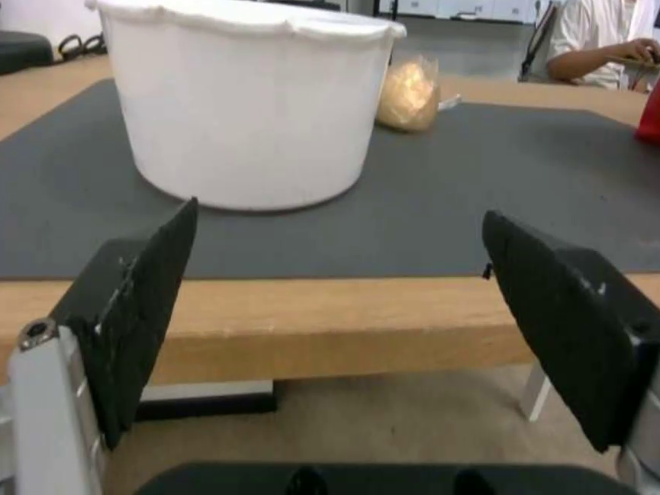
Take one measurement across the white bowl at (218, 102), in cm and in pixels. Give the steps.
Real size ≈ 18.3 cm
Opposite edges: (118, 91), (373, 119)
Apparent size = √((373 − 118)² + (119 − 91)²) = 257 px
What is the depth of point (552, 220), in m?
0.307
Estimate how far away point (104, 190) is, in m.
0.275
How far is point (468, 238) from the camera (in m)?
0.274
